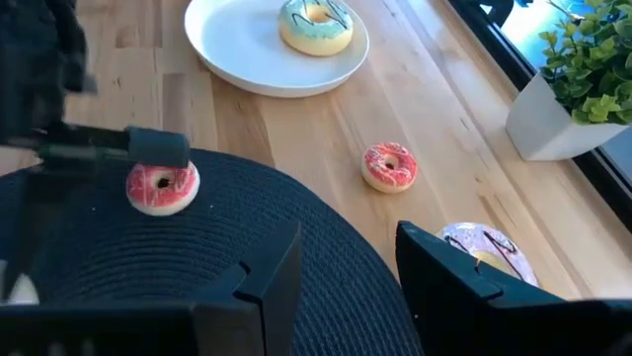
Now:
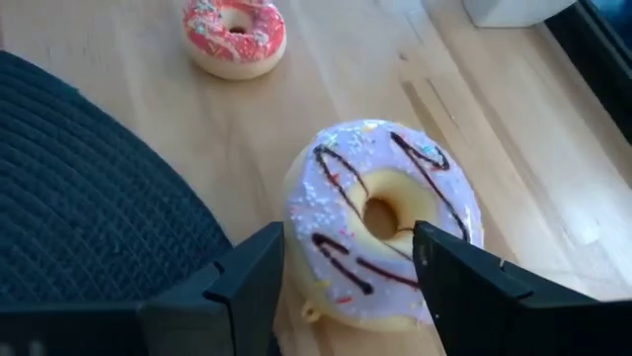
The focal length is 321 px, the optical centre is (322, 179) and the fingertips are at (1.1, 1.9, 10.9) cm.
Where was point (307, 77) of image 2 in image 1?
[424, 191]
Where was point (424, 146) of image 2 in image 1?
[501, 240]
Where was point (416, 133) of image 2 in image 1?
[495, 231]
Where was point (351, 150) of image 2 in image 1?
[464, 240]
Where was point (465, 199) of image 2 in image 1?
[527, 271]
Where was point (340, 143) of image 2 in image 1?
[458, 235]
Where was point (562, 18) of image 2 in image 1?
[584, 159]
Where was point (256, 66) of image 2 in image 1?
[402, 187]
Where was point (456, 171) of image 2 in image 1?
[520, 254]
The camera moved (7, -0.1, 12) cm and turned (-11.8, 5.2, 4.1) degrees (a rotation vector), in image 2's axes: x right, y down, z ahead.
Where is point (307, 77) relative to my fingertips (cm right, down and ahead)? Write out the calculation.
Same point in image 1: (424, 191)
Lens distortion: small
Without the rotation = (424, 191) rotated by (11.8, -5.2, -4.1) degrees = (392, 119)
Disparity in x = 392 − 307 = 85 px
Pixels from centre = 392 − 322 = 70 px
Depth = (focal length × move right − pixels from centre × move ahead) / disparity = (321 × 7 − 70 × 12) / 85 = (2247 − 840) / 85 = 1407 / 85 = 16.6 cm
Right of the camera = (x − centre x) × depth / focal length = (307 − 322) × 16.6 / 321 = -0.8 cm
Down from the camera = (y − centre y) × depth / focal length = (77 − 179) × 16.6 / 321 = -5.3 cm
From the fingertips = (right, down, depth) − fingertips = (-0.8, -5.3, 16.6) − (1.1, 1.9, 10.9) = (-1.9, -7.2, 5.7) cm
If I closed now, would that point be between the fingertips? no
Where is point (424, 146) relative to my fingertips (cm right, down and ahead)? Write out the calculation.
Same point in image 1: (501, 240)
Lens distortion: small, but the parallax is too slight for a reliable depth
Depth ≈ 12.6 cm
Right of the camera = (x − centre x) × depth / focal length = (424 − 322) × 12.6 / 321 = 4.0 cm
Down from the camera = (y − centre y) × depth / focal length = (146 − 179) × 12.6 / 321 = -1.3 cm
From the fingertips = (right, down, depth) − fingertips = (4.0, -1.3, 12.6) − (1.1, 1.9, 10.9) = (2.9, -3.2, 1.7) cm
If I closed now, would that point be between the fingertips? no
